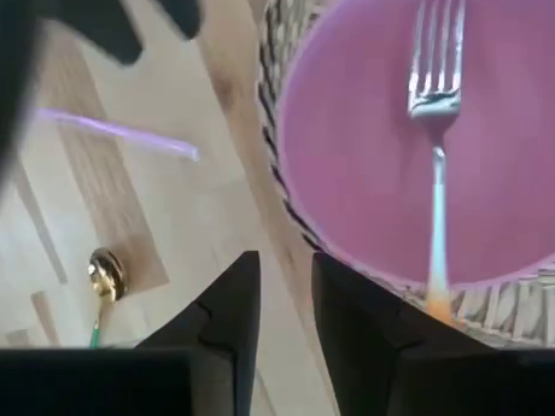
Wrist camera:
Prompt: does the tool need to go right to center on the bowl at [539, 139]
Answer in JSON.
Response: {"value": true}

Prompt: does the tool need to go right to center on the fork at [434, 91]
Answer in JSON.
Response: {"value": true}

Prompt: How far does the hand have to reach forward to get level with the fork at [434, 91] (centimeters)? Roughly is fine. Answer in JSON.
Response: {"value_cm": 12}

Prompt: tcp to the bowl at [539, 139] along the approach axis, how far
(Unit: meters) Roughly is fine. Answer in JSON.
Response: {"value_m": 0.10}

